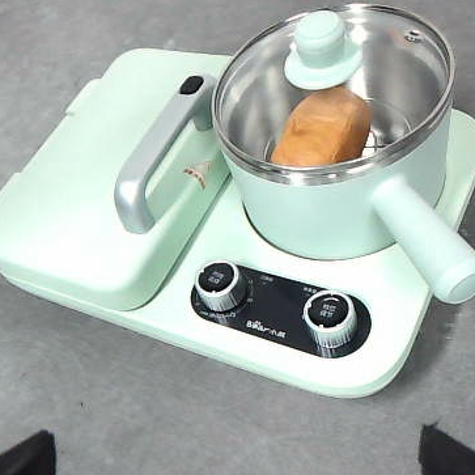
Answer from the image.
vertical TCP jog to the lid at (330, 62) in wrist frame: up by 0.081 m
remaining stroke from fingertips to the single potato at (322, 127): 0.286 m
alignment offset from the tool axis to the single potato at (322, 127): right by 0.054 m; up by 0.043 m
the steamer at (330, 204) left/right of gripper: right
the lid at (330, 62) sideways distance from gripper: right by 0.055 m
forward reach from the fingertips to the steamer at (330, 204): 0.262 m
